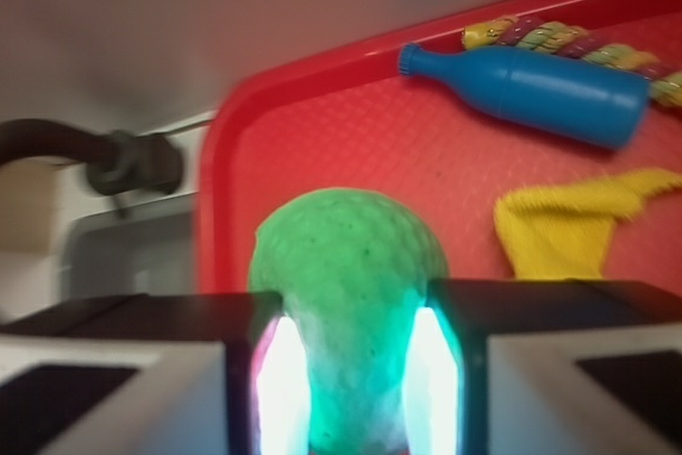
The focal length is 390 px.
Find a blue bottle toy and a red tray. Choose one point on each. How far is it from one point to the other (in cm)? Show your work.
Blue bottle toy: at (584, 101), depth ≈ 15.4 cm
Red tray: at (327, 119), depth ≈ 22.6 cm
Difference across the image ≈ 10.6 cm
Depth difference = 22.6 − 15.4 = 7.2 cm
Distance = √(difference across the image² + depth difference²) = √(10.6² + 7.2²) = 12.8 cm
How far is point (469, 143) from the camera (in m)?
0.193
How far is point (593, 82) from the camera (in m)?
0.153
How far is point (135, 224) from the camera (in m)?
0.272
